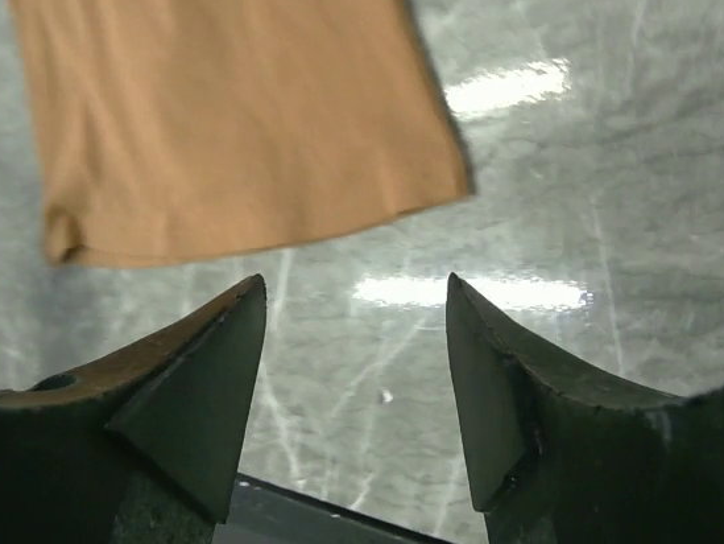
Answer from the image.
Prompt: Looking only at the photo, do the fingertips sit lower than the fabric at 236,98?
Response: yes

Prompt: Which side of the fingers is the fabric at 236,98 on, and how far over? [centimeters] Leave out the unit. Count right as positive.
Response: -7.3

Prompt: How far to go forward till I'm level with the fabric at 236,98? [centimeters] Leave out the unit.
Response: 16.2

